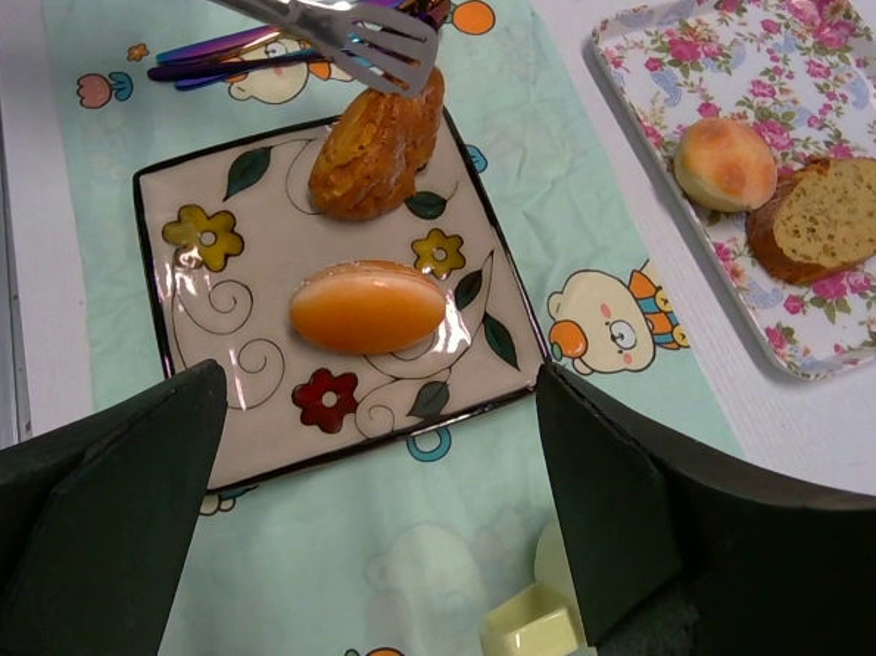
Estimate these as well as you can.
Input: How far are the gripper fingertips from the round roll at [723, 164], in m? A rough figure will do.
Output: 0.31 m
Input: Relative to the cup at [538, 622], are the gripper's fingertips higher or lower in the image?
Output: higher
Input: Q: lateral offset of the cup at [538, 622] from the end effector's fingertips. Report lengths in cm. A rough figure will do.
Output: 6 cm right
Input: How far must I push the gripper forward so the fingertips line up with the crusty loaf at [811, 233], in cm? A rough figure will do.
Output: 19 cm
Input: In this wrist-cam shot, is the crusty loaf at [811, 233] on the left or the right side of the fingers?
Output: right
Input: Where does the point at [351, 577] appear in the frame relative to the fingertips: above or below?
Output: below
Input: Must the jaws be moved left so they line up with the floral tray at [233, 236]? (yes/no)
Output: yes
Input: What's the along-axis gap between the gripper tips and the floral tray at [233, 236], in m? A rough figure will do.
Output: 0.18 m
